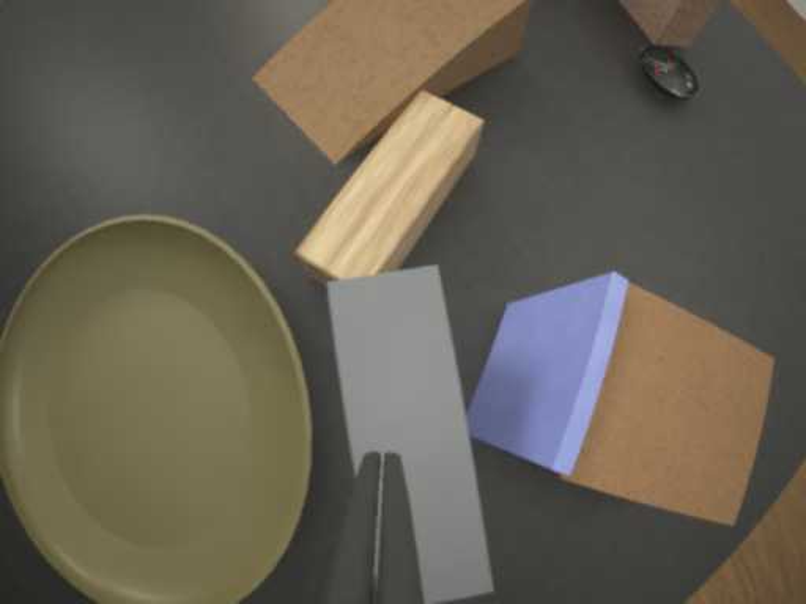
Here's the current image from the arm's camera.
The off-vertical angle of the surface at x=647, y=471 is 90°.
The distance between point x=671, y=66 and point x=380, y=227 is 33.0 cm.
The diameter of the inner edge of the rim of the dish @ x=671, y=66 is 6.2 cm.
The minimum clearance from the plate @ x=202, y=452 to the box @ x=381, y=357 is 2.4 cm.
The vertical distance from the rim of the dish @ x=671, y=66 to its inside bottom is 1.0 cm.
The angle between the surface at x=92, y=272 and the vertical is 66°.
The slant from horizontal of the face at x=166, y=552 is 15°.
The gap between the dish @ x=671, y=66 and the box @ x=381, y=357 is 27.9 cm.
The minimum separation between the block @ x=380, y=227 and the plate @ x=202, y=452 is 2.2 cm.
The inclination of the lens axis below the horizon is 77°.
